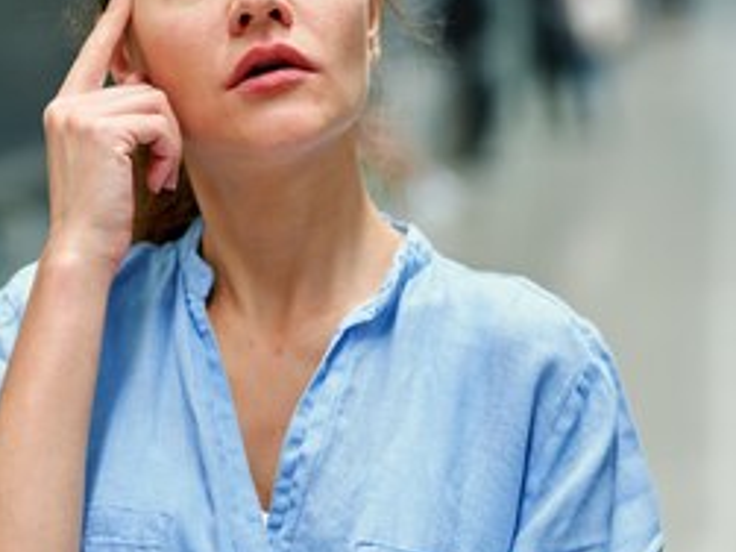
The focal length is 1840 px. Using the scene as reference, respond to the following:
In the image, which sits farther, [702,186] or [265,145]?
[702,186]

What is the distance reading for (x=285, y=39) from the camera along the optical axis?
1357 mm

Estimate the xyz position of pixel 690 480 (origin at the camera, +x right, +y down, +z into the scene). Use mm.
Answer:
(1184, 749, 6698)

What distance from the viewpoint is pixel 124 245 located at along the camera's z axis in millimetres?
1391

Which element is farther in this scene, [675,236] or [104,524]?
[675,236]

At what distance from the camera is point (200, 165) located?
4.75 ft

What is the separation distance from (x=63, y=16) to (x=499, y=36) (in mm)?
17523

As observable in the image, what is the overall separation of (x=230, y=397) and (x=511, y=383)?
0.70ft

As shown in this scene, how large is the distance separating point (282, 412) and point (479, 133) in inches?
573

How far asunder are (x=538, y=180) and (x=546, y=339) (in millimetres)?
13810

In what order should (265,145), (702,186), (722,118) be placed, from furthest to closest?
(722,118), (702,186), (265,145)

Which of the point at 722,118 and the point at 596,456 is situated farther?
the point at 722,118

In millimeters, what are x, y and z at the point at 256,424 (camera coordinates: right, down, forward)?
(-86, 115, 1438)

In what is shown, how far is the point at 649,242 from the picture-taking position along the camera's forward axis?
38.7ft

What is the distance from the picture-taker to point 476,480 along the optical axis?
54.3 inches

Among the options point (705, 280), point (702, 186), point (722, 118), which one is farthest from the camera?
point (722, 118)

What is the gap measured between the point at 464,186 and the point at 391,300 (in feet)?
44.3

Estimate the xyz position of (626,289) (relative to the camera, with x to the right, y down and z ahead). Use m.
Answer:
(1.44, 0.07, 10.21)

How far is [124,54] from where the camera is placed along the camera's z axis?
1.46 m

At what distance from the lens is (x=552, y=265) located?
10.6 meters

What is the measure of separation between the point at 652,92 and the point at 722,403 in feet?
62.3

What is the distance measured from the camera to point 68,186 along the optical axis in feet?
4.52

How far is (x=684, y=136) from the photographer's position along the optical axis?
765 inches
